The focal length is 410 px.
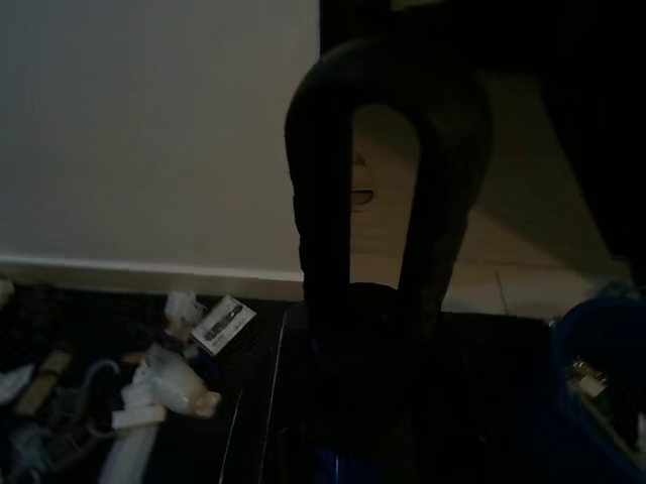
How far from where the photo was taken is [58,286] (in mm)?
892

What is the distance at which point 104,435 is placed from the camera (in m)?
0.692

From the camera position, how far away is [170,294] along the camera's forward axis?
0.887m

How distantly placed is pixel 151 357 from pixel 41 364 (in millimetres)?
230

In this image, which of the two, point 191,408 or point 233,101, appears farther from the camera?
point 191,408

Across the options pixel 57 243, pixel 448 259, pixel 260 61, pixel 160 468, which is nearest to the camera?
pixel 448 259

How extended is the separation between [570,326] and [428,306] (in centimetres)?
63.6

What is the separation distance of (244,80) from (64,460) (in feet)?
2.179

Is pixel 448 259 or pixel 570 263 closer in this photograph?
pixel 448 259

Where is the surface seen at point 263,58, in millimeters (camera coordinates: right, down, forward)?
(-69, -217, 492)

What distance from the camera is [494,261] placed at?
38.04 inches

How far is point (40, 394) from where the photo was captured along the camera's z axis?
2.438 feet

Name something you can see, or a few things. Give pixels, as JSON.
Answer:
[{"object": "dark looped grip", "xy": [389, 212]}]

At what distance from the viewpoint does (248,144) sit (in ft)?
1.937

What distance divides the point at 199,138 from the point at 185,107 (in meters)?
0.051

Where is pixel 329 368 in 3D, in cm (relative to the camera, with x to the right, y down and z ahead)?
(0.2, 2.4, 7.5)

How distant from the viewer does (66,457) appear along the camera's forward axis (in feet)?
2.192

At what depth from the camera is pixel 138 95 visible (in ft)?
1.779
